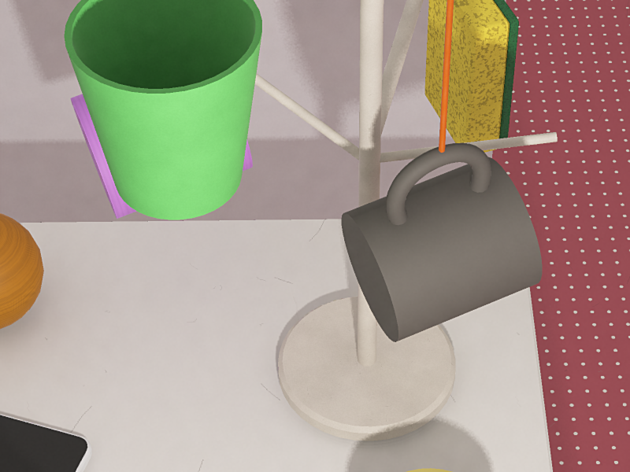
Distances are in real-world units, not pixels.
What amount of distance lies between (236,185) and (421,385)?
1.112 feet

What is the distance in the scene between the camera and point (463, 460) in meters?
1.025

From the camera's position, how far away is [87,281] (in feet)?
3.727

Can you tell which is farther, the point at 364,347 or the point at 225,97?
the point at 364,347

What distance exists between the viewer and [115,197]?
1001 millimetres

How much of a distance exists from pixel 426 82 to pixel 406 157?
0.202m

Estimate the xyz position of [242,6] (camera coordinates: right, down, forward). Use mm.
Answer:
(-32, -101, 717)

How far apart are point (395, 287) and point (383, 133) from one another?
64.0 centimetres

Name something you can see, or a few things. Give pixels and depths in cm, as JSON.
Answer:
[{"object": "mug", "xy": [442, 242], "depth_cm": 83.2}]

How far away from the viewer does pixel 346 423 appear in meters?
1.029

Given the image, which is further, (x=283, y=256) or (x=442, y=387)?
(x=283, y=256)

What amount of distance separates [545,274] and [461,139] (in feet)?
2.971

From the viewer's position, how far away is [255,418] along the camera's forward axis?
105.1 cm

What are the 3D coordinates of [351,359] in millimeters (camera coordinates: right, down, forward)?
(24, 81, 1065)

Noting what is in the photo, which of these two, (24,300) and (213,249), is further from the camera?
(213,249)

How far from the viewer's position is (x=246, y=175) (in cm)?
149.4

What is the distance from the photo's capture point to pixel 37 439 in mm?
1031

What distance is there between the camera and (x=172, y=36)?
0.747 meters
